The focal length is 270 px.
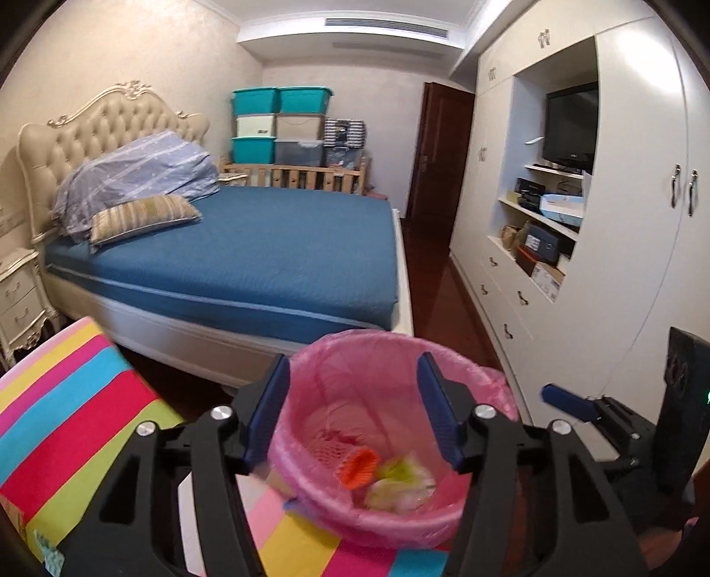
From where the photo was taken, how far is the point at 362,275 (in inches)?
31.92

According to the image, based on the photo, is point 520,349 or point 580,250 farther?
point 520,349

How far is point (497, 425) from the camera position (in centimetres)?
6.7

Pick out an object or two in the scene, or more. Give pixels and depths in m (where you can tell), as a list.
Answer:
- table (67, 400)
- wardrobe (630, 213)
- bed (249, 258): 0.816 m

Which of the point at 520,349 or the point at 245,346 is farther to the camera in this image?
the point at 520,349

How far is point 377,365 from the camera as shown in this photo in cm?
33.0

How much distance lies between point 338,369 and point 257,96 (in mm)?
3350

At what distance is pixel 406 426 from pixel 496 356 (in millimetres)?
1274

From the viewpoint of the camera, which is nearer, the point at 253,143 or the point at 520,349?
the point at 520,349

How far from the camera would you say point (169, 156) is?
4.289 feet

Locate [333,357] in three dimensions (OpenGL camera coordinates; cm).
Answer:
(-2.5, -7.5, -31.1)

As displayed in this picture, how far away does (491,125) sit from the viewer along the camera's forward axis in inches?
66.52

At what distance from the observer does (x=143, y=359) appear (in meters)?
0.987

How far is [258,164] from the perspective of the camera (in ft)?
9.281

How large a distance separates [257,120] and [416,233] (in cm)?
247.5

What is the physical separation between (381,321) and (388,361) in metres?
0.372

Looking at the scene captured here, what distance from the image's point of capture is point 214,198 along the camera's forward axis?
1595 millimetres

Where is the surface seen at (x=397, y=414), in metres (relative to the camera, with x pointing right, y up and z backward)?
(0.058, -0.166, -0.344)
